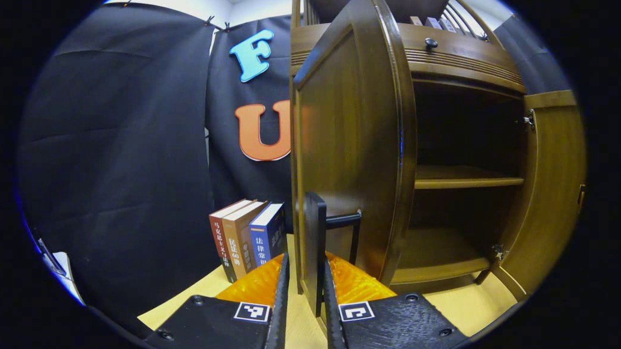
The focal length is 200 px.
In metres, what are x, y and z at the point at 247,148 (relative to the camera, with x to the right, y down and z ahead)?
(-0.274, -0.129, 0.790)

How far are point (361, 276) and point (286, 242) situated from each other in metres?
0.47

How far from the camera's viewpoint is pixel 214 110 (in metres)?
0.74

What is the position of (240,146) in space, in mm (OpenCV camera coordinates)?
(-306, -139, 791)

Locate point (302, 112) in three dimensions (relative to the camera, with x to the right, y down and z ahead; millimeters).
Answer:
(-12, -115, 295)

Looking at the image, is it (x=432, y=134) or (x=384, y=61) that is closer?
(x=384, y=61)

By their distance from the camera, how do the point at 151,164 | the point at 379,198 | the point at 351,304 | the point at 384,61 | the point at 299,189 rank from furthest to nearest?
1. the point at 151,164
2. the point at 299,189
3. the point at 379,198
4. the point at 384,61
5. the point at 351,304

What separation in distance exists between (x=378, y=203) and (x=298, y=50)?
0.33 metres

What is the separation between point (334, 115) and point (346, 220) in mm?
118

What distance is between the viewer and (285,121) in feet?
2.46

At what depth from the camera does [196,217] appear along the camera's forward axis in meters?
0.70

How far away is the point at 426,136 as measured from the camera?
54.1 centimetres

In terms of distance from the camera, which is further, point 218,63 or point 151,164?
point 218,63

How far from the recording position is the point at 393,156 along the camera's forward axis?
0.11 m

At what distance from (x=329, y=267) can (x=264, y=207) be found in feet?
1.37

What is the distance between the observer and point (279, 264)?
121mm

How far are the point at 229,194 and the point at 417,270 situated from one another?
2.730 ft

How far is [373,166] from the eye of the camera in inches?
5.28

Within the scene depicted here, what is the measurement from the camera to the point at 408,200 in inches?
4.45

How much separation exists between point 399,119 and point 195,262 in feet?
3.11

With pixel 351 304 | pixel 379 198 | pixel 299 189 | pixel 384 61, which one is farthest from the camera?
pixel 299 189

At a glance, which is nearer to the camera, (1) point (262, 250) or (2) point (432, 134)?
(1) point (262, 250)

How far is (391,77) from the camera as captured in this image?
0.324 feet
